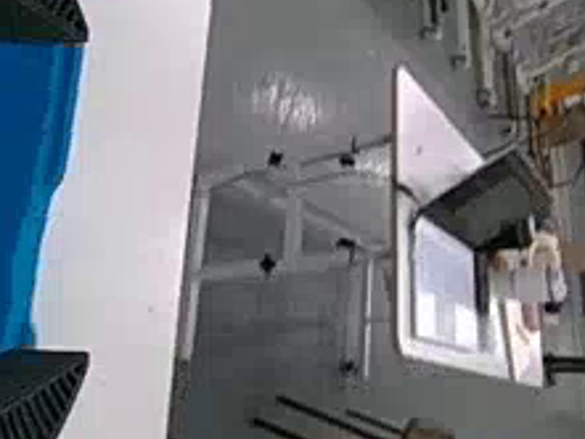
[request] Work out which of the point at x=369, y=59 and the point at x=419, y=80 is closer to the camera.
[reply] The point at x=369, y=59.
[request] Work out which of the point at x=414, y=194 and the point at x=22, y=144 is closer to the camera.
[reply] The point at x=22, y=144.
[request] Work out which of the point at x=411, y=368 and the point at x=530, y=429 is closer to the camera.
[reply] The point at x=411, y=368.
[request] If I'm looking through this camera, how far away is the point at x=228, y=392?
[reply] 1.70 m.
